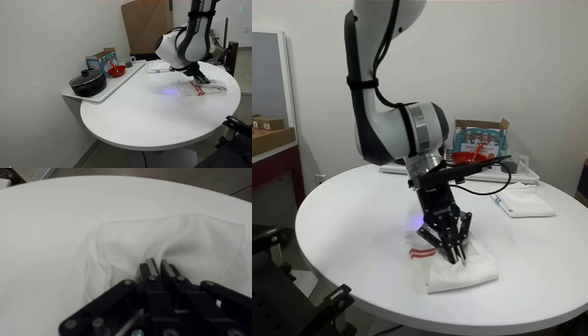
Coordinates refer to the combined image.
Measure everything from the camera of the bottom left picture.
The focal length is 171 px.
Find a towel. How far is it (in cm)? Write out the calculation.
Location: (128, 238)
Edge pixels: (85, 262), (242, 251)
Span in pixels = sqrt((242 - 85)**2 + (262 - 251)**2) = 157 px
True span ~ 15.9 cm
Depth = focal length * true span / span in pixels = 171 * 15.9 / 157 = 17.3 cm
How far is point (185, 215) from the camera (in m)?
0.17
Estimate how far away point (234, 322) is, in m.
0.08
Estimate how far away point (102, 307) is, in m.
0.10
